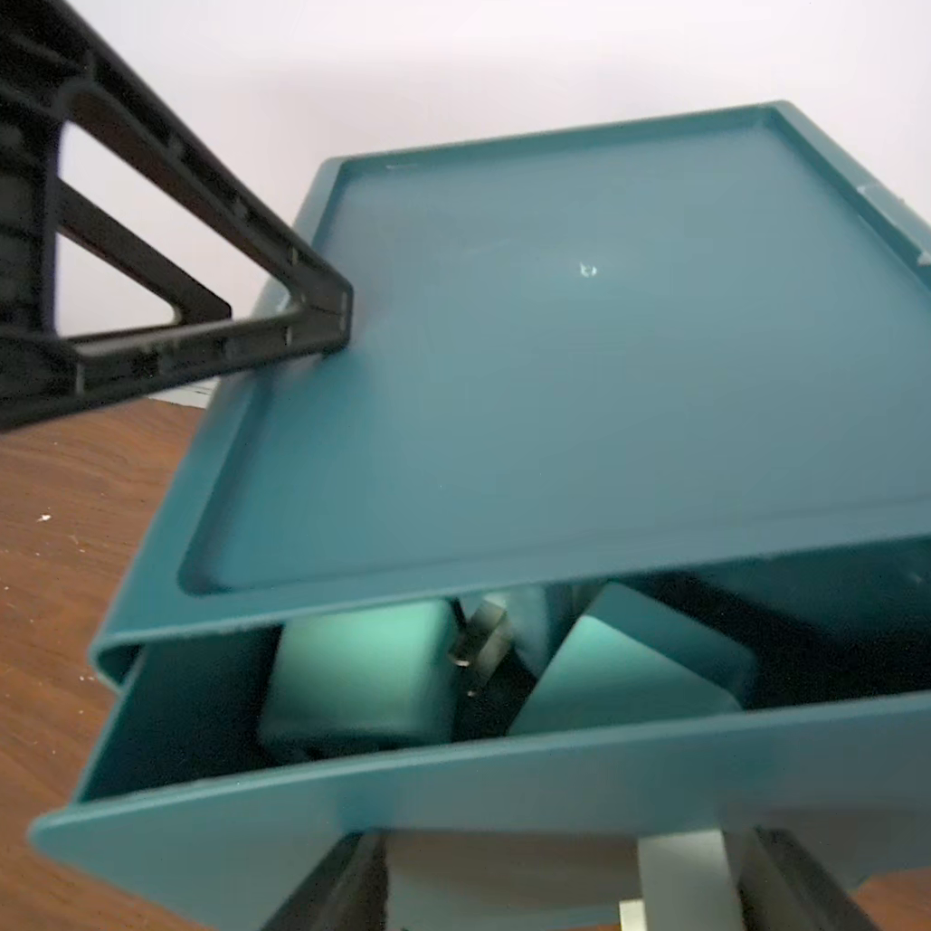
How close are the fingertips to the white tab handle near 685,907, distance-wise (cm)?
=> Close to 2.4 cm.
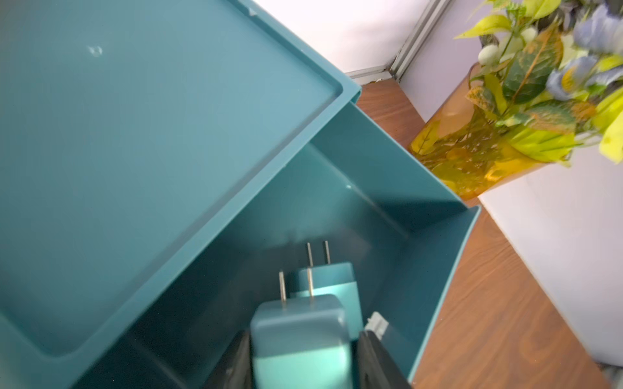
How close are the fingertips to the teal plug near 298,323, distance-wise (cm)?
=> Close to 1.8 cm.
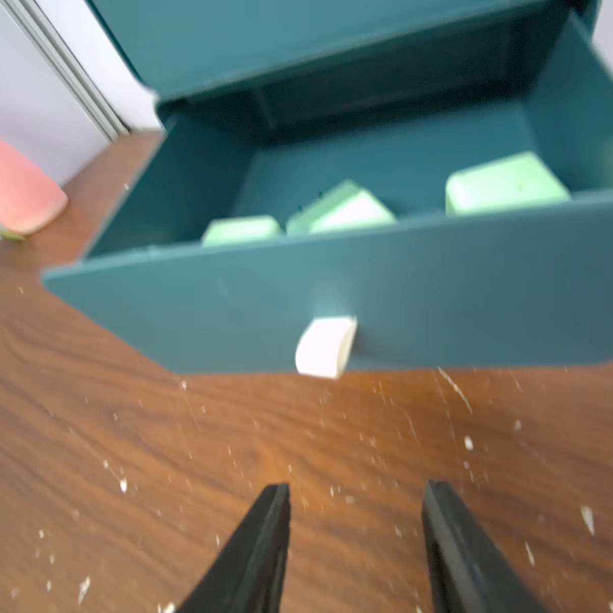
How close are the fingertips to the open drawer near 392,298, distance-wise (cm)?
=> Close to 5.5 cm.
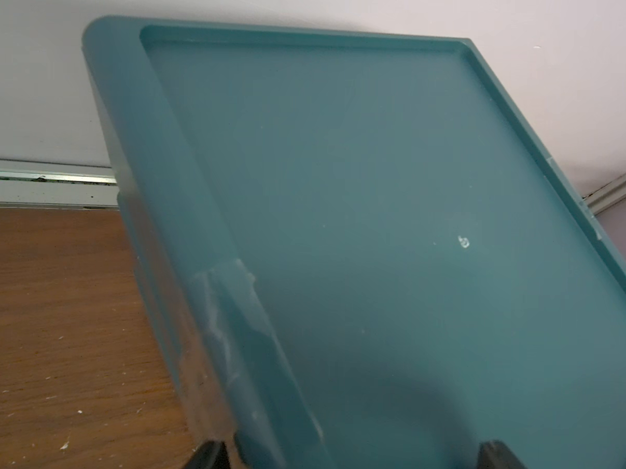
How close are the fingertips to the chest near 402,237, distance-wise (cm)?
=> Close to 6.1 cm.
